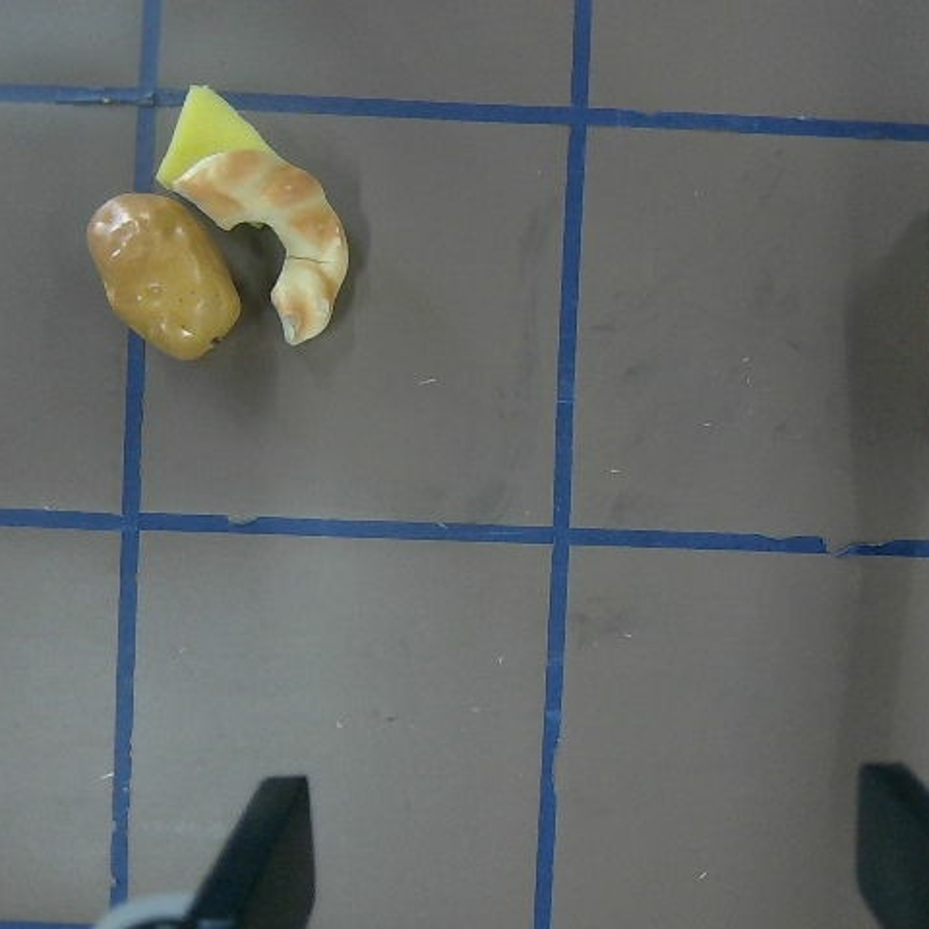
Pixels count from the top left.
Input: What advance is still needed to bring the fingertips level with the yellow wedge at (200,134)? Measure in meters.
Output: 0.326 meters.
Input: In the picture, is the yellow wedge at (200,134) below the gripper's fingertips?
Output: No.
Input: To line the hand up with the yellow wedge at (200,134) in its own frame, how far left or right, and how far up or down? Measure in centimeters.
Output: Left 17.6 centimeters and up 19.8 centimeters.
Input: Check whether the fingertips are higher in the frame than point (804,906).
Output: Yes.
